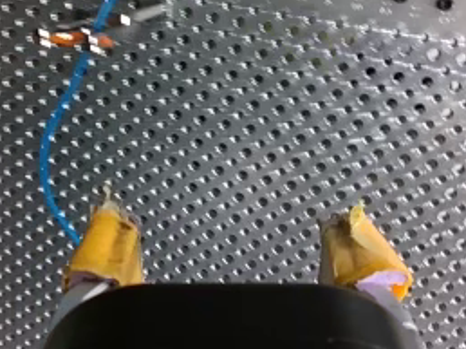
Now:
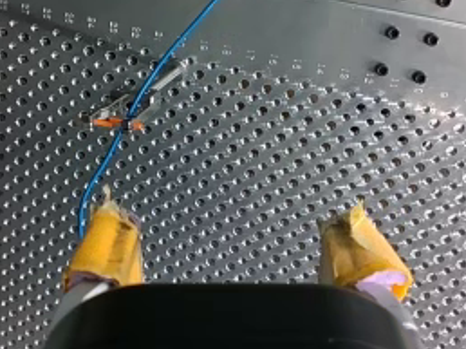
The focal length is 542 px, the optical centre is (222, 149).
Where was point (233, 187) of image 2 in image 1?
[232, 145]
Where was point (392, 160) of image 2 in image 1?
[415, 106]
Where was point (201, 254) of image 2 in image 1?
[197, 225]
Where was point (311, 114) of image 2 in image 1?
[319, 55]
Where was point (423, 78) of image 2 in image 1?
[449, 5]
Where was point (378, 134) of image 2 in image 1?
[398, 76]
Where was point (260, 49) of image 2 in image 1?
out of view
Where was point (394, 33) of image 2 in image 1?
out of view
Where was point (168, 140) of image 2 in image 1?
[156, 92]
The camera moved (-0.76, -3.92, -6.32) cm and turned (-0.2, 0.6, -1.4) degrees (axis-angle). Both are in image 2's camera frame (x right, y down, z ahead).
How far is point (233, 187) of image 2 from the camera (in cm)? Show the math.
In image 1: (232, 145)
Lens distortion: small
Corrected for the turn = (232, 145) rotated by (0.2, -0.6, 1.4) degrees = (226, 143)
Shift in y = 143 - 187 = -44 px
Pixels from centre = 143 - 149 = -6 px
Depth = (focal length * move down - pixels from centre * move ahead) / shift = (542 * (-3.92) - (-6) * (-6.32)) / (-44) = (-2124.64 - 37.92) / (-44) = -2162.56 / (-44) = 49.1 cm
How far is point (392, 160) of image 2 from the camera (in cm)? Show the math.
In image 1: (415, 106)
Lens distortion: small
Corrected for the turn = (415, 106) rotated by (0.2, -0.6, 1.4) degrees = (410, 109)
Shift in y = 109 - 160 = -51 px
Pixels from centre = 109 - 149 = -40 px
Depth = (focal length * move down - pixels from centre * move ahead) / shift = (542 * (-3.92) - (-40) * (-6.32)) / (-51) = (-2124.64 - 252.8) / (-51) = -2377.44 / (-51) = 46.6 cm
